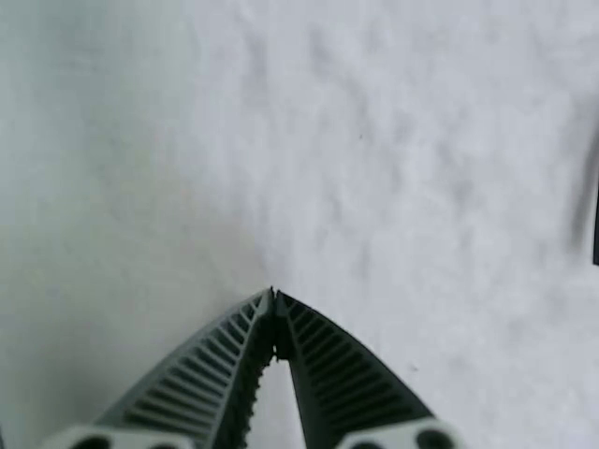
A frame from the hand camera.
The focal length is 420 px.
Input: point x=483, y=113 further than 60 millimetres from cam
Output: Yes.
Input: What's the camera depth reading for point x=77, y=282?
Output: 141 millimetres.
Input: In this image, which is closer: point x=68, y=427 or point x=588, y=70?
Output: The closer one is point x=588, y=70.
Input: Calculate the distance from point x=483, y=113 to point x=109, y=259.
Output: Best guess: 120 millimetres.
